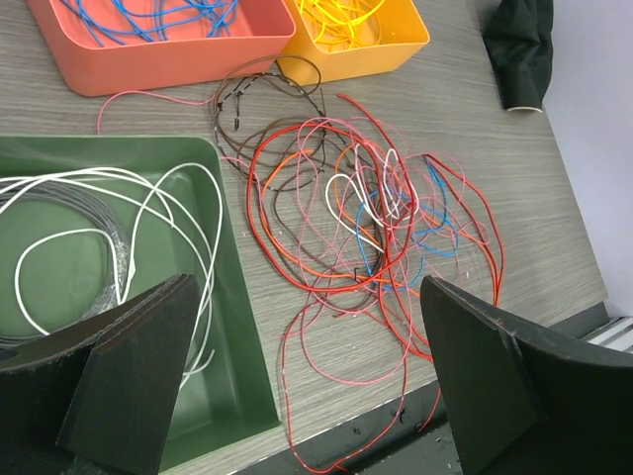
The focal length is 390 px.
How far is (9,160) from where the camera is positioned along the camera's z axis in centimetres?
22.5

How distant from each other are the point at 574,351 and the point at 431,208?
15.72 inches

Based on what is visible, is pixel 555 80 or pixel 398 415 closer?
pixel 398 415

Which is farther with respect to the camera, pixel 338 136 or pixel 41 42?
pixel 338 136

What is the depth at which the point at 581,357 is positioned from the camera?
0.070m

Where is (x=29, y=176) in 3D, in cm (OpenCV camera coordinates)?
(-18.2, -4.0, 24.3)

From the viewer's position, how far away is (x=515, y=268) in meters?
0.524

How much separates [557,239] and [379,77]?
383 mm

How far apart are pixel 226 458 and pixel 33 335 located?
5.96 inches

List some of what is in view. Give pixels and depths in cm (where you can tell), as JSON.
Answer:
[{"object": "table", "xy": [514, 178], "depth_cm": 58.1}, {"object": "green tray", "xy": [238, 337], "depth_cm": 27.3}, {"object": "tangled cables", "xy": [366, 228]}]

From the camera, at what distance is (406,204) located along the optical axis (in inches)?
17.19

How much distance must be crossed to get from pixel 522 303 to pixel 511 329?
48.2 centimetres

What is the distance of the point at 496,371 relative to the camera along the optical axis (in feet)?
0.294

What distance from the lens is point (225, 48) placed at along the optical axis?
0.303m

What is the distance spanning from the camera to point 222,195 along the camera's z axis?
267 mm

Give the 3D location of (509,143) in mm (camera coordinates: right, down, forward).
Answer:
(299, -149, 600)

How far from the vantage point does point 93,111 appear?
28.6 centimetres

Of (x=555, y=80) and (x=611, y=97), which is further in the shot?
(x=555, y=80)
